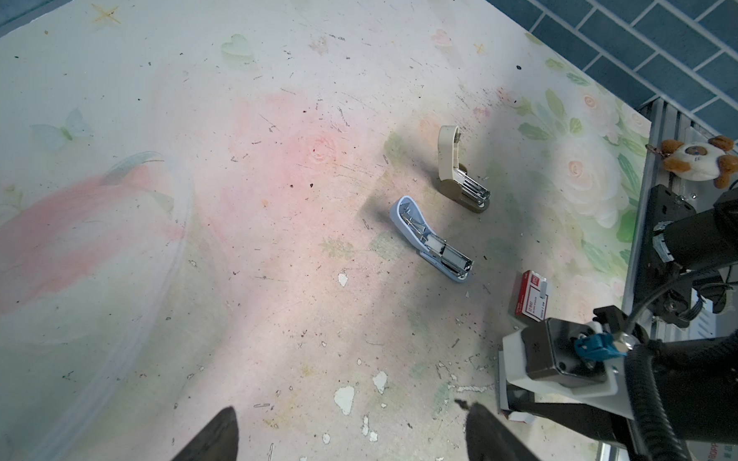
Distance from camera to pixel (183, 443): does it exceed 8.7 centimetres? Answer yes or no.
yes
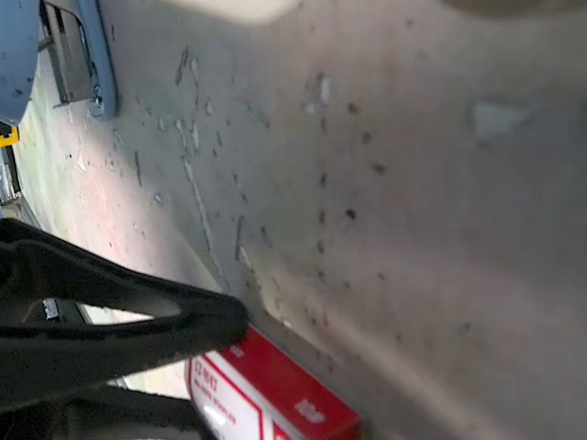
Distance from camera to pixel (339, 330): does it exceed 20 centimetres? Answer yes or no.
no
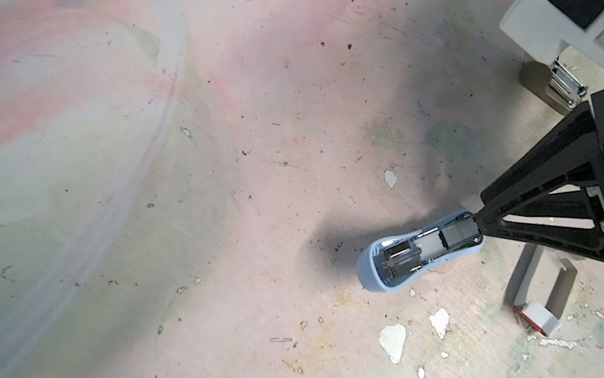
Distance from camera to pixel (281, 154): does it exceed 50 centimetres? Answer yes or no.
no
